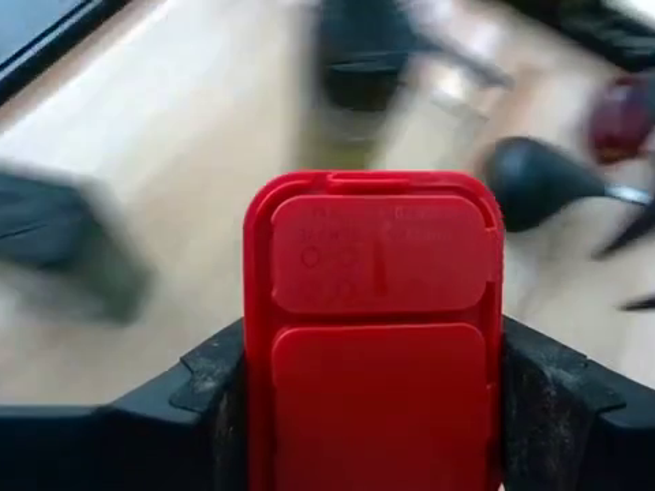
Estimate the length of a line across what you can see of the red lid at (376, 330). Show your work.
True span ~ 4.7 cm
Opposite edges: (244, 330), (501, 330)
Span in the image = 501 - 244 = 257 px
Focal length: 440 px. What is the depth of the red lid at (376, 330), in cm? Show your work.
Distance = focal length * true span / span in the image = 440 * 4.7 / 257 = 8.0 cm
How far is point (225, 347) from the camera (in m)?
0.082
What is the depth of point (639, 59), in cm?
48.9
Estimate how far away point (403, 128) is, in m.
0.451
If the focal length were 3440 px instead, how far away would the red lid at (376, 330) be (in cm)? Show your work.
Distance = focal length * true span / span in the image = 3440 * 4.7 / 257 = 62.9 cm
